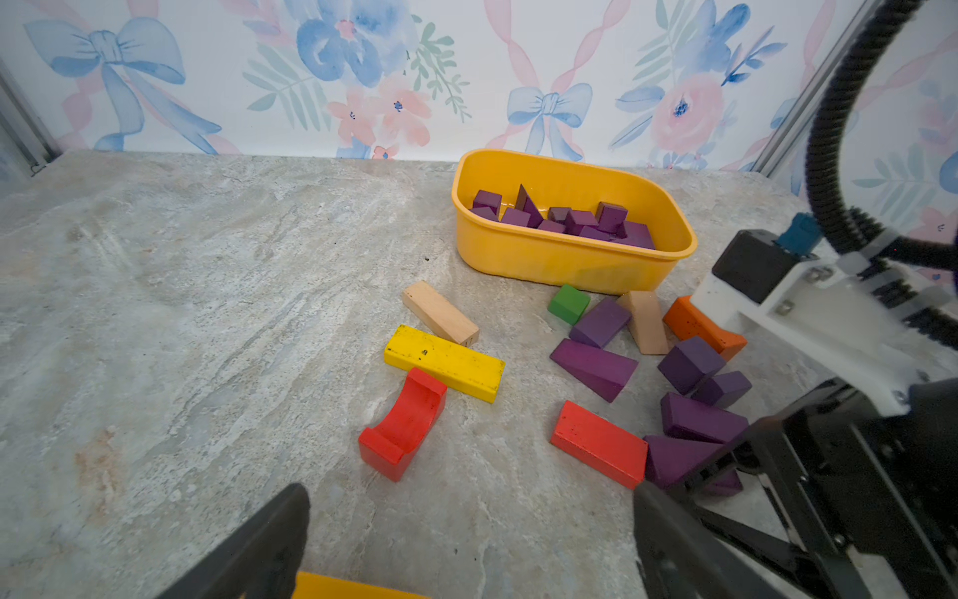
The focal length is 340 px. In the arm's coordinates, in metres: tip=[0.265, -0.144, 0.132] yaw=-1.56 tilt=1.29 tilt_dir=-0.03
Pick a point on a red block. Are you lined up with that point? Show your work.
Red block: pixel (606, 448)
Where the gripper would land if it went straight down: (443, 583)
Error right in the picture ≈ 0.105 m
Error up in the picture ≈ 0.067 m
Picture right, in the arm's axes = (cos(yaw), sin(yaw)) = (cos(-1.56), sin(-1.56)) = (0.011, -1.000)
Picture up, in the arm's axes = (-sin(yaw), cos(yaw)) = (1.000, 0.011)
Move = error right × picture right + error up × picture up = 0.105 × (0.011, -1.000) + 0.067 × (1.000, 0.011) = (0.068, -0.104) m
Target = tip + move = (0.265, -0.144) + (0.068, -0.104) = (0.333, -0.248) m
Distance to move = √(0.068² + (-0.104)²) = 0.124 m
Lined up (within 0.02 m)? 0.124 ≥ 0.02, so no
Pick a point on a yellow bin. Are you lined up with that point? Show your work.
Yellow bin: pixel (530, 254)
Where the gripper would land if it went straight down: (443, 583)
Error right in the picture ≈ 0.066 m
Error up in the picture ≈ 0.226 m
Picture right, in the arm's axes = (cos(yaw), sin(yaw)) = (cos(-1.56), sin(-1.56)) = (0.011, -1.000)
Picture up, in the arm's axes = (-sin(yaw), cos(yaw)) = (1.000, 0.011)
Move = error right × picture right + error up × picture up = 0.066 × (0.011, -1.000) + 0.226 × (1.000, 0.011) = (0.227, -0.064) m
Target = tip + move = (0.265, -0.144) + (0.227, -0.064) = (0.492, -0.208) m
Distance to move = √(0.227² + (-0.064)²) = 0.236 m
Lined up (within 0.02 m)? 0.236 ≥ 0.02, so no
